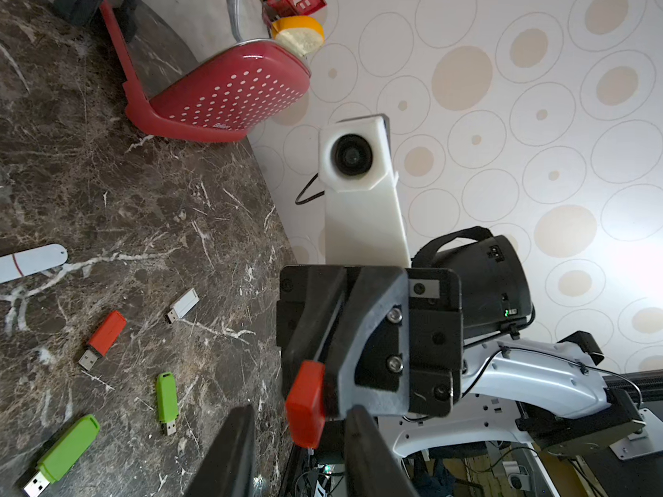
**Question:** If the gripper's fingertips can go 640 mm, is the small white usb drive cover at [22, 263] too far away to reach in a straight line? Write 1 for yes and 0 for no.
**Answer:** 0

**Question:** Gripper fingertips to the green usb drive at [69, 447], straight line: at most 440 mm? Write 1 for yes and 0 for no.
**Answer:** 1

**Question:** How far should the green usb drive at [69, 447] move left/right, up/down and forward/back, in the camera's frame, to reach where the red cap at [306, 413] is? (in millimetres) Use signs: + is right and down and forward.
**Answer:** (+172, -97, -147)

